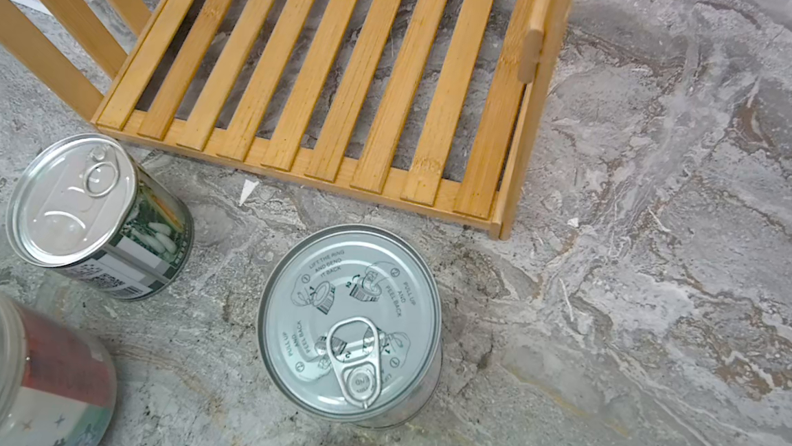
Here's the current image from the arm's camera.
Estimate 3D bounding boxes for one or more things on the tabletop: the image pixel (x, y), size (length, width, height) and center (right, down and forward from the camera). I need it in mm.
silver tin can: [83, 210], [76, 71, 61], [-167, 3, 272] mm

